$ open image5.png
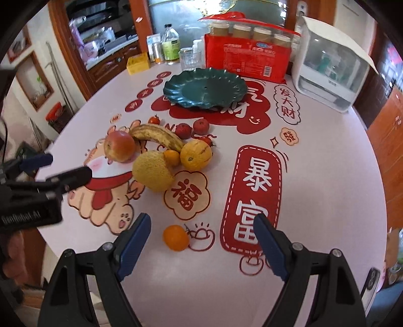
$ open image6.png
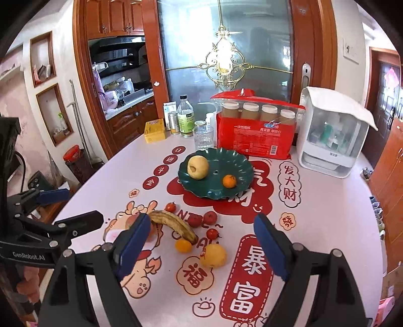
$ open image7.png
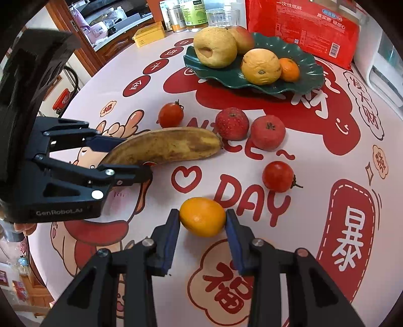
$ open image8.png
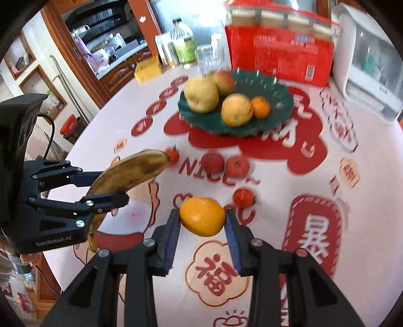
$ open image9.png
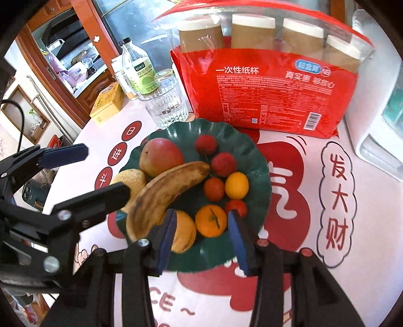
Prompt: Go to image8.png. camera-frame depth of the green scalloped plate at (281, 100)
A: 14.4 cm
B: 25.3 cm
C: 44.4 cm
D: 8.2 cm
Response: B

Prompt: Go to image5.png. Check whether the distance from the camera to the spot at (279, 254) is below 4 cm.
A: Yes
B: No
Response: B

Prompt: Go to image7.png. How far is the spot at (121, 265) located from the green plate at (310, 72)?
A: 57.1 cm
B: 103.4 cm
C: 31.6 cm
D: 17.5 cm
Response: C

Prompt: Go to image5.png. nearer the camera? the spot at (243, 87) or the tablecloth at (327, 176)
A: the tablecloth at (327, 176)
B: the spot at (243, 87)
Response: A

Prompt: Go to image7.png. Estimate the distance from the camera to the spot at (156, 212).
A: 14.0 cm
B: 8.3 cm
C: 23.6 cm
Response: A

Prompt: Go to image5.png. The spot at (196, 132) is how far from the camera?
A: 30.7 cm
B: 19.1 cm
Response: A

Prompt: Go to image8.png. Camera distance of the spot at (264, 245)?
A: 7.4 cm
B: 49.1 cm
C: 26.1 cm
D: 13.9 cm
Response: A

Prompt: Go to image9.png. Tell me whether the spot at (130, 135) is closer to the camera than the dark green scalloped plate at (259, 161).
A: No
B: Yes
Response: A

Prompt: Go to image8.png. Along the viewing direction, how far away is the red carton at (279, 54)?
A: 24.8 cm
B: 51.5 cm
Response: A

